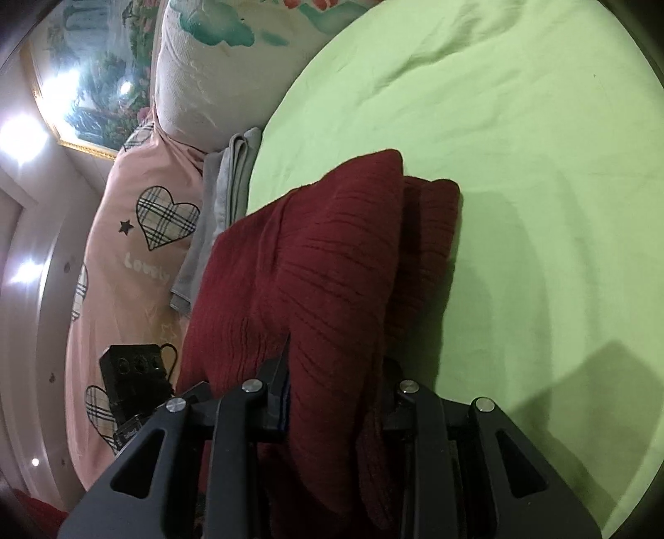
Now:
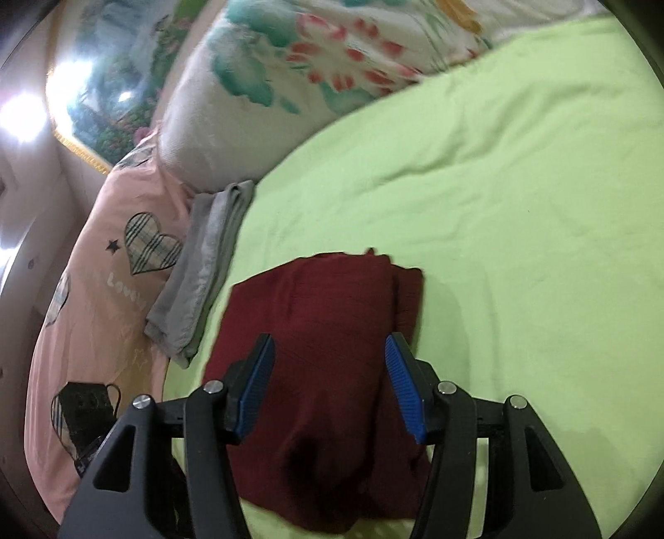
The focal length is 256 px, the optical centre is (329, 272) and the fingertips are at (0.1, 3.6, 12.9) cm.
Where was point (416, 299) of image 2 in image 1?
[453, 220]
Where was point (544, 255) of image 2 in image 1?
[641, 134]
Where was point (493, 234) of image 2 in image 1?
[552, 109]
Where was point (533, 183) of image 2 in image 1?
[586, 44]
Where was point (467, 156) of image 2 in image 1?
[488, 32]
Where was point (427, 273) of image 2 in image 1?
[464, 181]
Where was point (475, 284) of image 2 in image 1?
[539, 186]
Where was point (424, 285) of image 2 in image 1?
[462, 199]
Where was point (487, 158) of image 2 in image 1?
[514, 29]
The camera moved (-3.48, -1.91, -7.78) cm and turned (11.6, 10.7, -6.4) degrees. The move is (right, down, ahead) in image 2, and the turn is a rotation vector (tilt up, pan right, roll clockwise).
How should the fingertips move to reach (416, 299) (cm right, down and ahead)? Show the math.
Match in image 1: (453, 220)
Lens distortion: too large to triangulate
Estimated depth ≈ 19.2 cm
Right of the camera ≈ 6.8 cm
Down from the camera ≈ 2.1 cm
From the fingertips = (right, down, depth) − fingertips = (6.8, 2.1, 19.2) − (0.1, 3.6, 12.9) = (6.7, -1.5, 6.3) cm
Between the fingers? no
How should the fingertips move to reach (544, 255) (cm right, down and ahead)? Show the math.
Match in image 1: (641, 134)
Lens distortion: too large to triangulate
Estimated depth ≈ 13.4 cm
Right of the camera ≈ 15.4 cm
Down from the camera ≈ -1.3 cm
From the fingertips = (right, down, depth) − fingertips = (15.4, -1.3, 13.4) − (0.1, 3.6, 12.9) = (15.3, -4.9, 0.5) cm
Between the fingers? no
